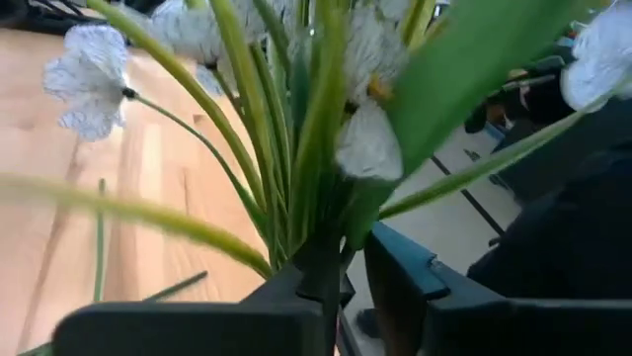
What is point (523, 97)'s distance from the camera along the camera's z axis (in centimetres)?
52.7

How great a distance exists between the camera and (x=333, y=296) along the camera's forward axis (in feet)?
0.239

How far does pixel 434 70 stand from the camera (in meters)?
0.080

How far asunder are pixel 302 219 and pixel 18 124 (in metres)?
0.479

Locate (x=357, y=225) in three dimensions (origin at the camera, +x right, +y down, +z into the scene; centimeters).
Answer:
(1.2, 1.3, 9.5)

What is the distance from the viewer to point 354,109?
90mm

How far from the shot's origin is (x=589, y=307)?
1.35 inches

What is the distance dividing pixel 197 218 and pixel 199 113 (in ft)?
0.786

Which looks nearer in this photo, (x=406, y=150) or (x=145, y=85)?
(x=406, y=150)

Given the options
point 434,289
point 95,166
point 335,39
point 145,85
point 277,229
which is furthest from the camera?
point 145,85

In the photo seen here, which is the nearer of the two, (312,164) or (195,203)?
(312,164)

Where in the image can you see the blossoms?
[92,77]

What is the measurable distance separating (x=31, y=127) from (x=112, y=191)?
15.8cm

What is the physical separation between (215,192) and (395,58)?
354 millimetres

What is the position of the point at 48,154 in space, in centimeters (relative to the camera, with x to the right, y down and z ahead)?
(-31.7, -3.2, 37.1)

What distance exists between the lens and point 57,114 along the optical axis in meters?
0.430

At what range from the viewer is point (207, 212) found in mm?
372

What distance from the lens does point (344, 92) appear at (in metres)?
0.088
